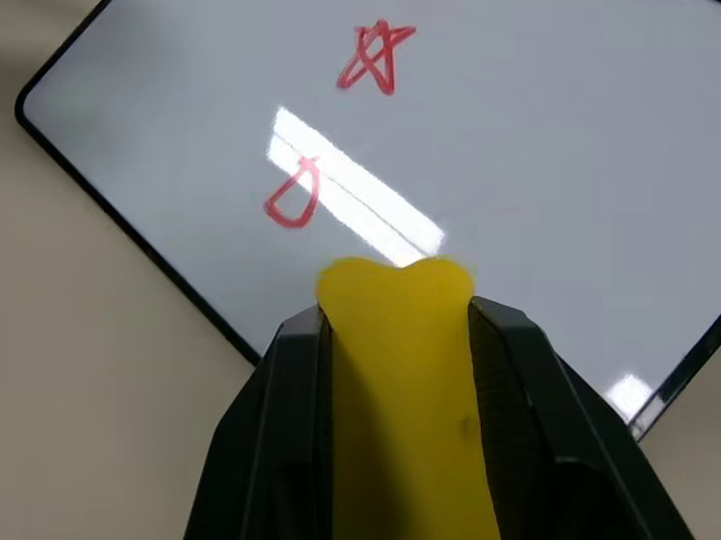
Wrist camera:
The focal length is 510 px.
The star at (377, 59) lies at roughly 16.7 centimeters from the camera.
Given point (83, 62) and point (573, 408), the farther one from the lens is point (83, 62).
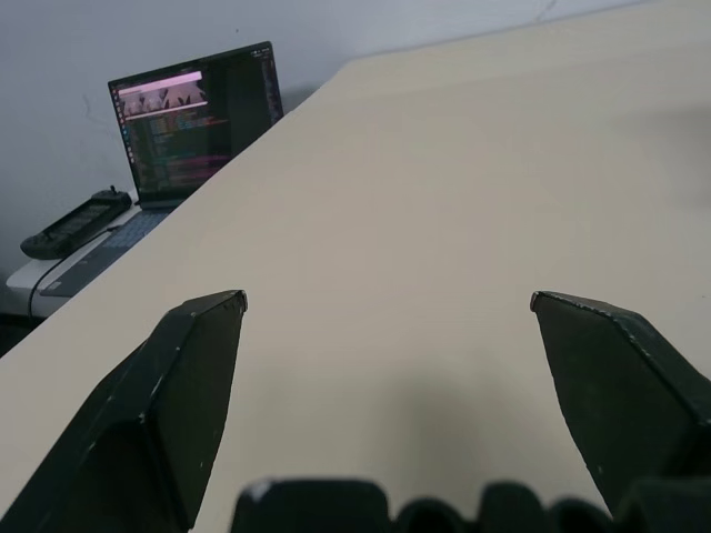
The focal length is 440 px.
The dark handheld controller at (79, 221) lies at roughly 76.3 centimeters from the camera.
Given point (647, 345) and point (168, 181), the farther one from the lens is point (168, 181).
